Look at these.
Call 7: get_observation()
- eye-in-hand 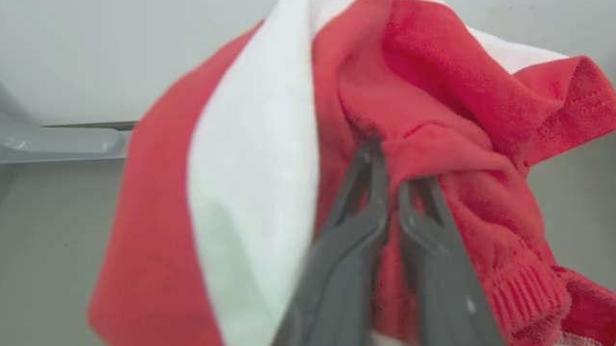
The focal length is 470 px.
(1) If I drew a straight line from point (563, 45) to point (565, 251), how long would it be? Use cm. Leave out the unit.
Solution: 27.1
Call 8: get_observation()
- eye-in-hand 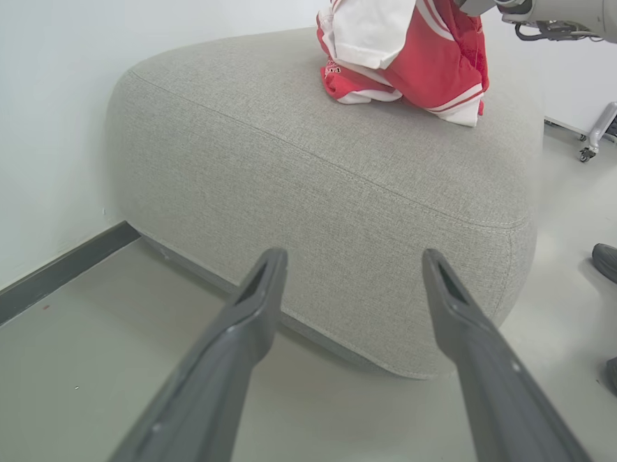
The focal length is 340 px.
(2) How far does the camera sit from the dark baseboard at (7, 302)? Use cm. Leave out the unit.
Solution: 49.9
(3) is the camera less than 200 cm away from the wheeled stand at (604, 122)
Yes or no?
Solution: Yes.
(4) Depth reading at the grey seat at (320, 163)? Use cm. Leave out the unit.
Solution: 35.2
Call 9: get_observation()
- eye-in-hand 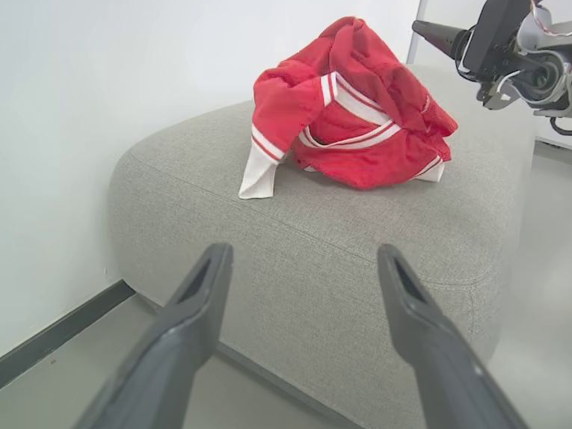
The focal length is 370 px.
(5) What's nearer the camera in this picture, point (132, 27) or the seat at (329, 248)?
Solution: seat at (329, 248)
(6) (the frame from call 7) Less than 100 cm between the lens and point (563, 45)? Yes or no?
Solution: Yes.
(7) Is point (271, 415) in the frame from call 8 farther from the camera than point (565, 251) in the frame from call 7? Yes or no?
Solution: No.
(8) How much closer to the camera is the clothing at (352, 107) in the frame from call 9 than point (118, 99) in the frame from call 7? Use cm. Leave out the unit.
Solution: 23.6
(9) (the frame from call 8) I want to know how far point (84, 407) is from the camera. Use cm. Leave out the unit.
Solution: 43.6
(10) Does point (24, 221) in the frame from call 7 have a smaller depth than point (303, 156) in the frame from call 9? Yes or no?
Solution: No.
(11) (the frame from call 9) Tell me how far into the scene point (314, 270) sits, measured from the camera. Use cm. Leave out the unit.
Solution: 39.5
